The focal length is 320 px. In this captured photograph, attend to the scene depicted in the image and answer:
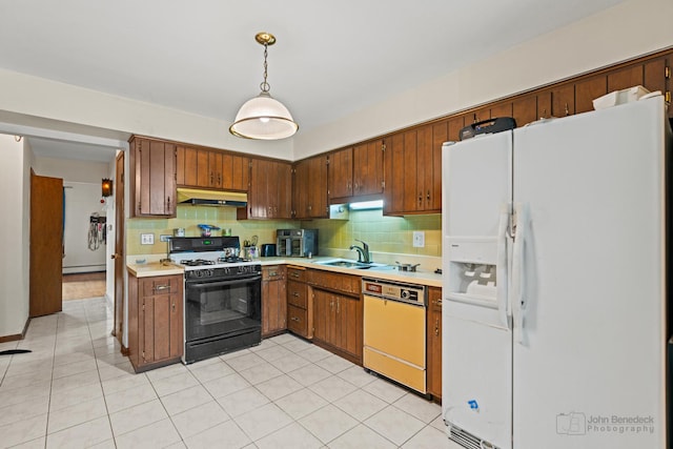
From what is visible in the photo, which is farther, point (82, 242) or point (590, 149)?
point (82, 242)

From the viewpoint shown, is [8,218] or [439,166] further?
[8,218]

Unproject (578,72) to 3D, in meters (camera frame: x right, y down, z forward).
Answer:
(1.54, -0.97, 2.03)

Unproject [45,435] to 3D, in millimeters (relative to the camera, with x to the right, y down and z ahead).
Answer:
(-1899, 1380, 2086)

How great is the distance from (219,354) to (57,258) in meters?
3.80

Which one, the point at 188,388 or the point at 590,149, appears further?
the point at 188,388

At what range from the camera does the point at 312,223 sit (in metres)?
4.77

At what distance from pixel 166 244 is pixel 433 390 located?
3.22 m

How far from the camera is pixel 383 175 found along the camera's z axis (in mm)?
3279

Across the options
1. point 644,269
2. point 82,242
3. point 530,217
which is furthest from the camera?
point 82,242

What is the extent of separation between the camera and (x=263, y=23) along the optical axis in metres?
2.06

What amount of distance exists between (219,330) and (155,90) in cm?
247

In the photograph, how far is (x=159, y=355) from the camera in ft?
10.0

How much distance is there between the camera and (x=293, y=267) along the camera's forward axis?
3.88m

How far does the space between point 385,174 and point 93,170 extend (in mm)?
7632

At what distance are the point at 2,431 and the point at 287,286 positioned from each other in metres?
2.54

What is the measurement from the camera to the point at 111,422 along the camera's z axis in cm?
223

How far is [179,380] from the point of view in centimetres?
285

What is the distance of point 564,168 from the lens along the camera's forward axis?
5.17 feet

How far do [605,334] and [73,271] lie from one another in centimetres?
1132

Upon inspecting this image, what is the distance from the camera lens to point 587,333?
149 centimetres

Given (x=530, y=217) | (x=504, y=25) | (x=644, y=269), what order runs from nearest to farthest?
1. (x=644, y=269)
2. (x=530, y=217)
3. (x=504, y=25)

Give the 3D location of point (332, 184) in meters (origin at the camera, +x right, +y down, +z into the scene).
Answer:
(-0.05, -0.49, 3.91)
